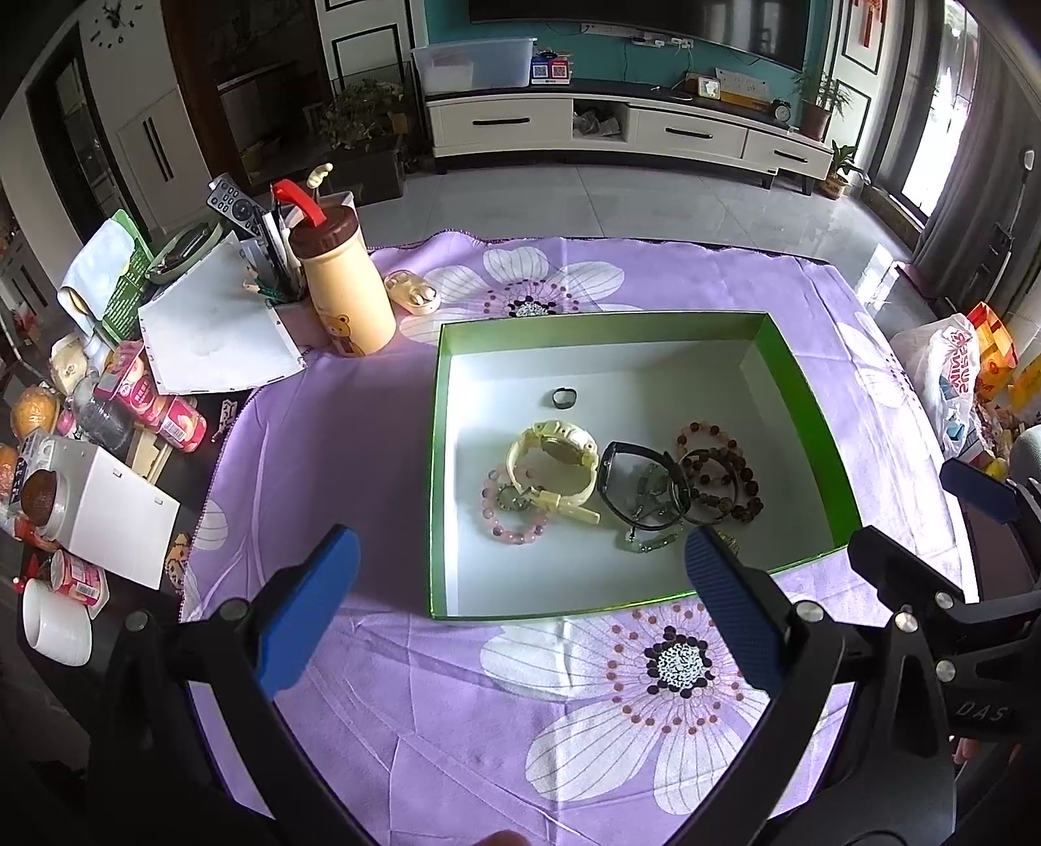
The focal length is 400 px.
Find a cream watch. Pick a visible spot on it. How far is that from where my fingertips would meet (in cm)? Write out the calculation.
Where the fingertips would meet: at (519, 516), depth ≈ 13.1 cm
Cream watch: at (558, 438), depth ≈ 27.5 cm
Ahead = object depth - fingertip depth = 27.5 - 13.1 = 14.4 cm
Right of the fingertips ≈ 2.7 cm
Down from the fingertips ≈ -1.7 cm
Distance = sqrt(ahead^2 + right^2 + down^2) = sqrt(14.4^2 + 2.7^2 + (-1.7)^2) = 14.7 cm
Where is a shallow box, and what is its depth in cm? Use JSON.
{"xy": [645, 374], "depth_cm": 34.6}
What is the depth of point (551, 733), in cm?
19.6
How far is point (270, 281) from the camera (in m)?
0.34
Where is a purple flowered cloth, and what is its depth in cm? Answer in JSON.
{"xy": [442, 733], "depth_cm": 19.6}
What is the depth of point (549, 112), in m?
1.33
